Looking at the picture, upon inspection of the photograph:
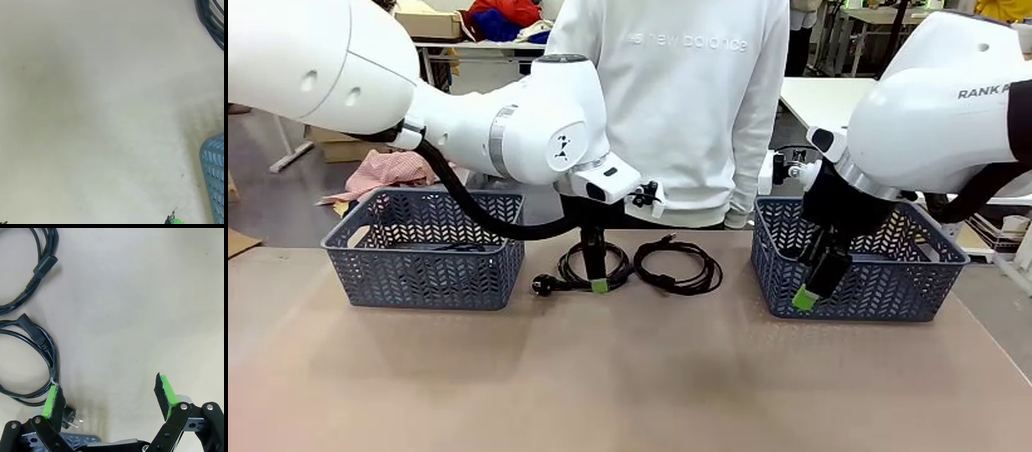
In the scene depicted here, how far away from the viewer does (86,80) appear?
315mm

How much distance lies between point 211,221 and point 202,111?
0.459 ft

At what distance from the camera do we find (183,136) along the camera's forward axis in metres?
0.331

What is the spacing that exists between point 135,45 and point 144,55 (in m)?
0.015

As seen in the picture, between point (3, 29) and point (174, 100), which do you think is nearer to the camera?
point (3, 29)

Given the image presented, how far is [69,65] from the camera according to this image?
31.2 centimetres

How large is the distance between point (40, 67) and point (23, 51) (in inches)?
0.99

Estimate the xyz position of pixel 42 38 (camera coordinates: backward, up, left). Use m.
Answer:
(-0.307, 0.082, 0.074)

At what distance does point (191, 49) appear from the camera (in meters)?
0.331

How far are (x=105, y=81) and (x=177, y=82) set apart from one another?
84mm

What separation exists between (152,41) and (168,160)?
0.451ft

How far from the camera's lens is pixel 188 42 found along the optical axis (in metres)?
0.330

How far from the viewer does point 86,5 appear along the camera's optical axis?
0.313 metres

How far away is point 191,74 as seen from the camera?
331 mm

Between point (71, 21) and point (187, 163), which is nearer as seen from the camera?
point (71, 21)

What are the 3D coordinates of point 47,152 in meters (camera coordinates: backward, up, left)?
(-0.310, -0.043, 0.071)

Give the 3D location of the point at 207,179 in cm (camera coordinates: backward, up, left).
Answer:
(-32.8, -7.8, -11.5)

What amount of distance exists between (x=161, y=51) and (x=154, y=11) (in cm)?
4.9

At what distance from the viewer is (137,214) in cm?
32.6

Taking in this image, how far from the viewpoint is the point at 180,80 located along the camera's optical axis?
0.330m

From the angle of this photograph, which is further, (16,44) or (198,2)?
(198,2)
